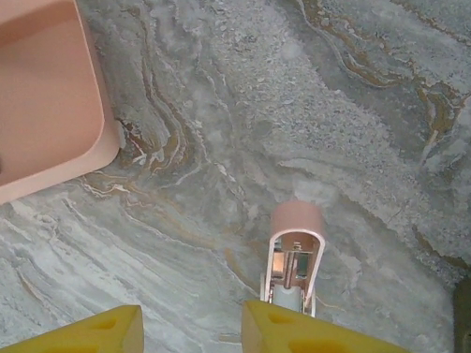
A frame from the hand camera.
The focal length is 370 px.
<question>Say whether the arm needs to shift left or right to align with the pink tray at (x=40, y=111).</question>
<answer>left</answer>
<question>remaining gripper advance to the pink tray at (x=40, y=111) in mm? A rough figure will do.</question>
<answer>182mm</answer>
